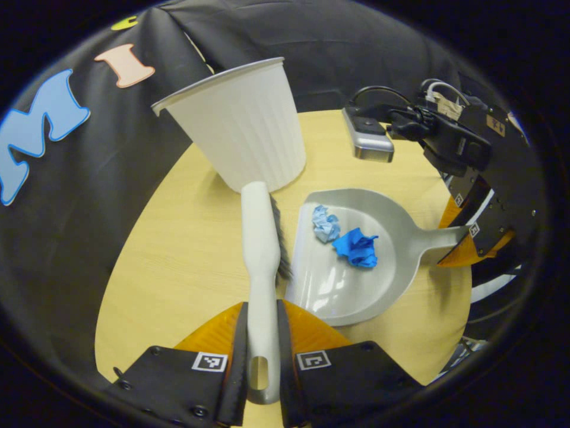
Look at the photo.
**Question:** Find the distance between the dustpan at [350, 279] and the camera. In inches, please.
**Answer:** 8.6

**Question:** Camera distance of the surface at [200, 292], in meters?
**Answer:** 0.242

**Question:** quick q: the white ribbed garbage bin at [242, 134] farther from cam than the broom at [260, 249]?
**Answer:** yes

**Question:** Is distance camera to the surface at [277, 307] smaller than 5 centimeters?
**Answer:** no

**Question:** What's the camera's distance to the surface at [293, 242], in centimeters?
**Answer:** 26.5

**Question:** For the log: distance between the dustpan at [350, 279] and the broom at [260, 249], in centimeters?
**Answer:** 14.1

